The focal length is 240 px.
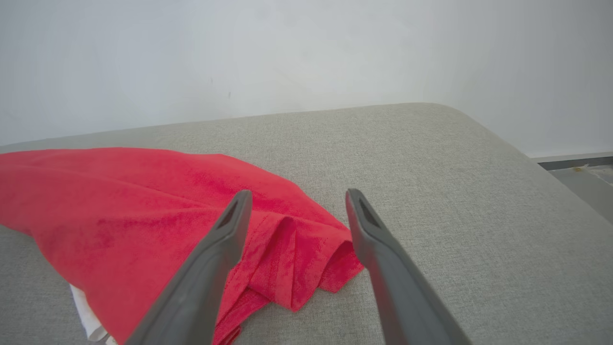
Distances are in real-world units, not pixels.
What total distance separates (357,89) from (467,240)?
476 mm

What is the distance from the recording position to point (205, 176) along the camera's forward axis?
24.9 centimetres

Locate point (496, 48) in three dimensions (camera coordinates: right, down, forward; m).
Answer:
(0.449, -0.337, 0.529)

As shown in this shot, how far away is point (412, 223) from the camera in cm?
21.9

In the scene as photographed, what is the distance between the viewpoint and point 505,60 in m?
0.55

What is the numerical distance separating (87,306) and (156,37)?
543 millimetres

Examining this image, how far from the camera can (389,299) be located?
0.07 metres

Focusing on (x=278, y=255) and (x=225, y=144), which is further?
(x=225, y=144)

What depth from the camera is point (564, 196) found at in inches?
9.54

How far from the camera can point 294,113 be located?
17.15 inches

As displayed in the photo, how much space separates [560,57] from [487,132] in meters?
0.45

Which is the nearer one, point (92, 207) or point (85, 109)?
point (92, 207)

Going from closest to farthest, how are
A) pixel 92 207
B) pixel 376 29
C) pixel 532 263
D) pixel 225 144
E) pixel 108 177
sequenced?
1. pixel 532 263
2. pixel 92 207
3. pixel 108 177
4. pixel 225 144
5. pixel 376 29

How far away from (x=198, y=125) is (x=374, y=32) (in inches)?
16.59

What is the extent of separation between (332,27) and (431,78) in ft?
0.90

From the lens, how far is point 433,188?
0.25m

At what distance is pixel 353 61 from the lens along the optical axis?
21.14 inches

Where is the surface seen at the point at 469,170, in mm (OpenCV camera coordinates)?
(196, -25, 277)

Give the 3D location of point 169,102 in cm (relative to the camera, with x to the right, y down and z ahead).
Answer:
(-33.9, -21.9, 57.2)

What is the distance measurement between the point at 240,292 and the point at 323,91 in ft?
1.72

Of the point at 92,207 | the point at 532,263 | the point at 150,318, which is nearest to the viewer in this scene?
the point at 150,318

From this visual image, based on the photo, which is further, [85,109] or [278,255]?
[85,109]

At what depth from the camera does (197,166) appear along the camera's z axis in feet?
0.84
